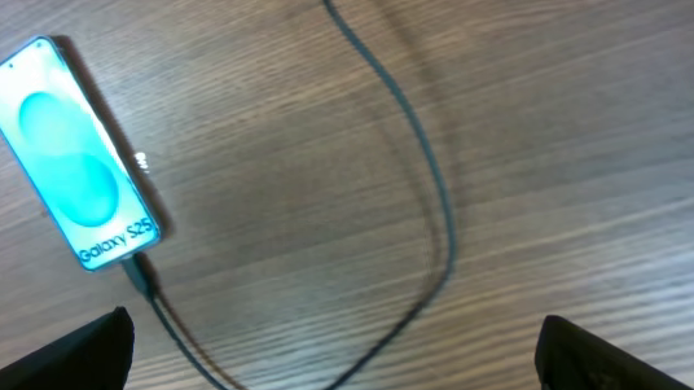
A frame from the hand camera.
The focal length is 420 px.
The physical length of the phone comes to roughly 14.6 centimeters.
